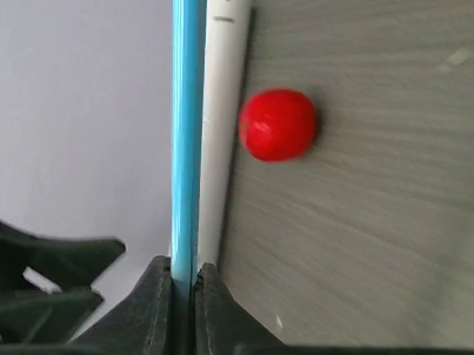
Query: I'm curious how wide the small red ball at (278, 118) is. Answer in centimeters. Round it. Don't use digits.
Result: Eight centimetres
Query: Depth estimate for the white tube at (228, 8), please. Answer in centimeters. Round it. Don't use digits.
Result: Fifty-nine centimetres
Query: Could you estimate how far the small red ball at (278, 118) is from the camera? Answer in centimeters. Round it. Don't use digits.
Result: Forty-four centimetres
